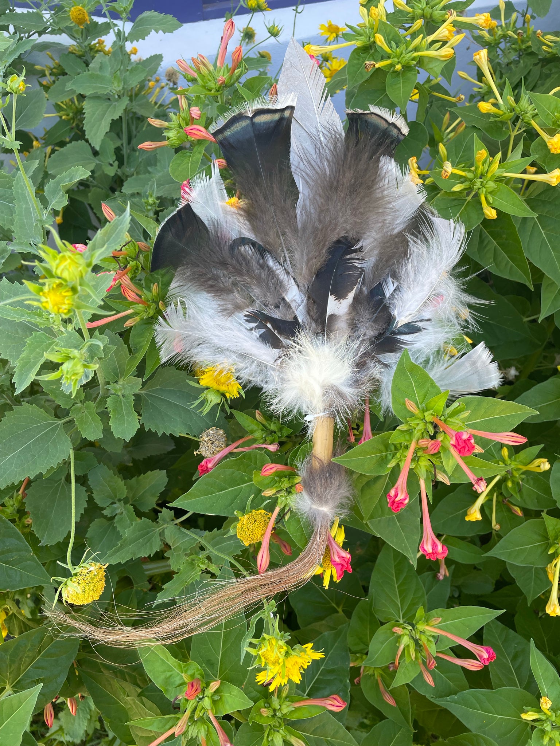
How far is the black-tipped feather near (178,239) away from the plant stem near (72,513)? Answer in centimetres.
around 17.1 cm
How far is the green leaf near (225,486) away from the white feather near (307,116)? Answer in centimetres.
around 22.4 cm
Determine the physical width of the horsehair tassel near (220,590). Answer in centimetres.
around 2.2 cm
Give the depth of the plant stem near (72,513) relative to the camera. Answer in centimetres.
around 40.6 cm
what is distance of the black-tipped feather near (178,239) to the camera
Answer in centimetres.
around 38.6 cm
